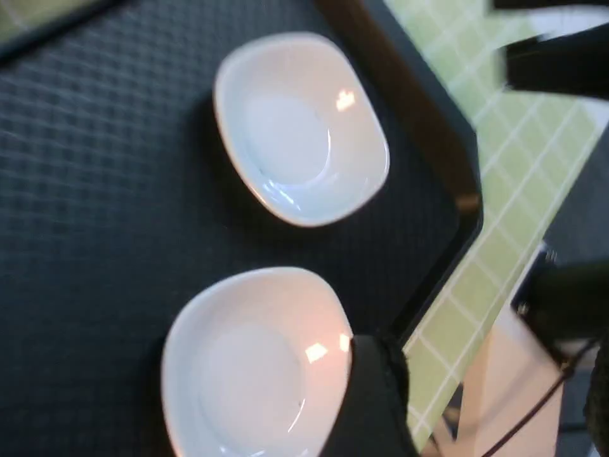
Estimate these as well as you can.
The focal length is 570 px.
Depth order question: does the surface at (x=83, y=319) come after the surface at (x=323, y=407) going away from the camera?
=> No
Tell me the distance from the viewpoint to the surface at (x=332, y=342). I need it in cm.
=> 34.6 cm
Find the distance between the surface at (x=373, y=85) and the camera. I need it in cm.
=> 44.7 cm
